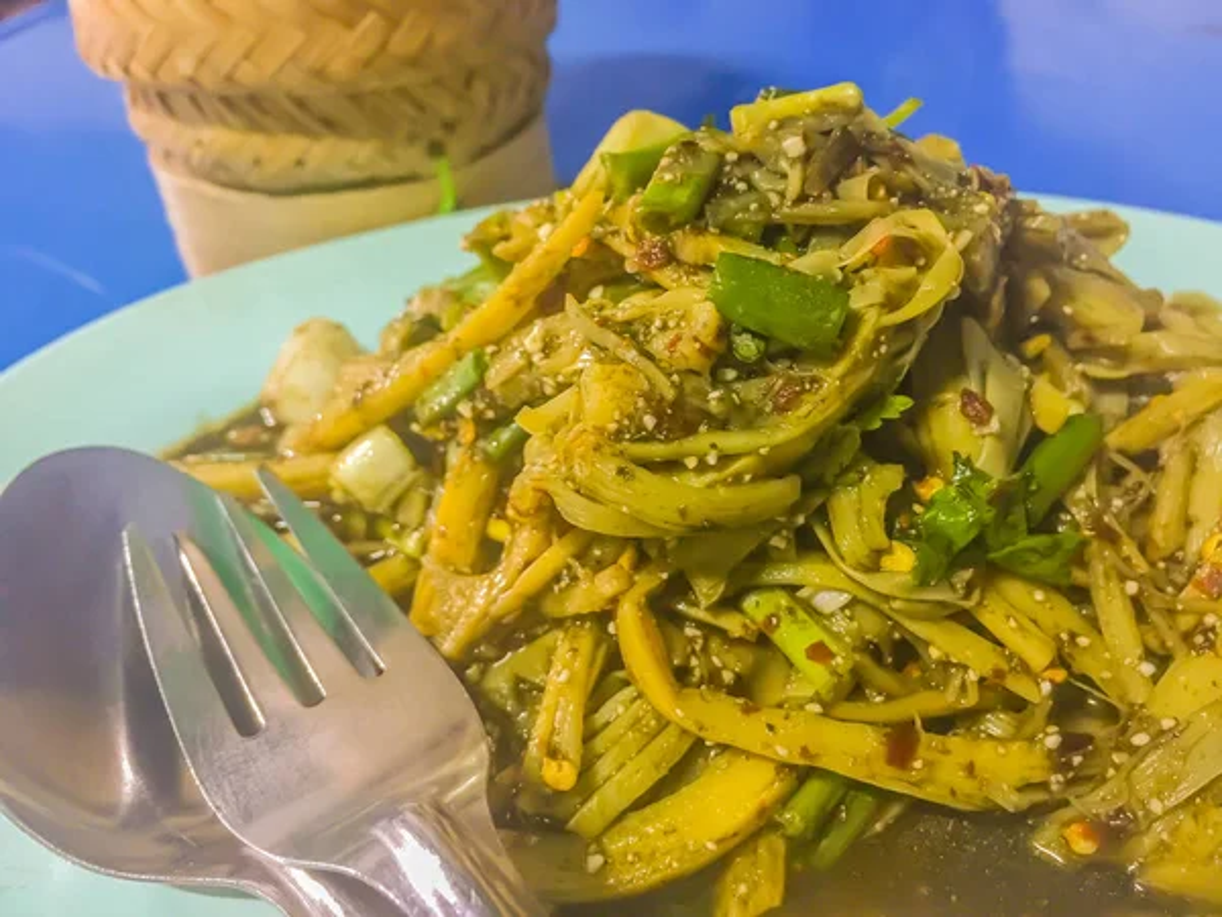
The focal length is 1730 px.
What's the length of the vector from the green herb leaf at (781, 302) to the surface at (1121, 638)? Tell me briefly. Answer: About 8.6 centimetres, straight-line.
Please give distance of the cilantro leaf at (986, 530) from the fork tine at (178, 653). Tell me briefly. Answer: 14.6 centimetres
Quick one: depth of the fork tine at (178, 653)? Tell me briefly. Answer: Close to 31.2 centimetres.
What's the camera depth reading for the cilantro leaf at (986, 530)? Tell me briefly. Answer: 30.4 centimetres, roughly.
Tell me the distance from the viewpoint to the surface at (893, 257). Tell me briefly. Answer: Roughly 30.6 centimetres from the viewpoint.
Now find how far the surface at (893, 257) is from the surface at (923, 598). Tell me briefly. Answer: About 6.0 centimetres.
